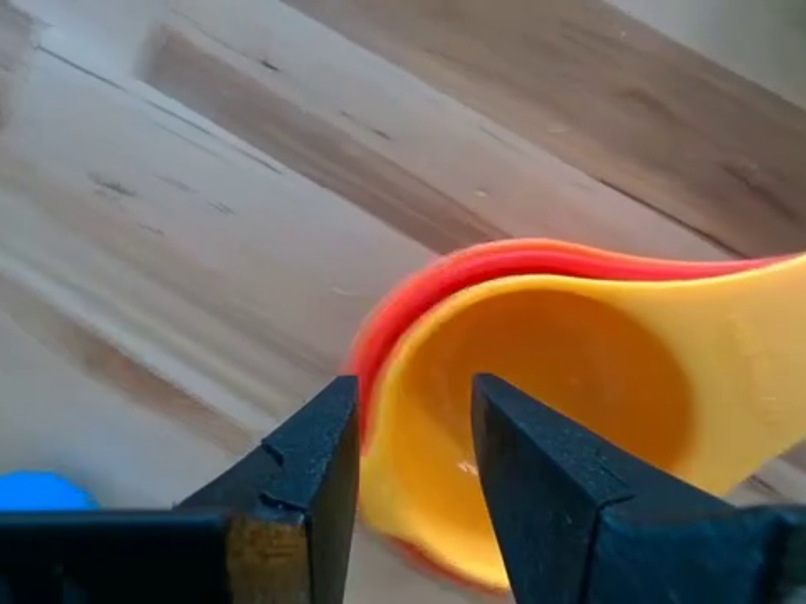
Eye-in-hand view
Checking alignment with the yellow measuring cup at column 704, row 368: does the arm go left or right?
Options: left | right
right
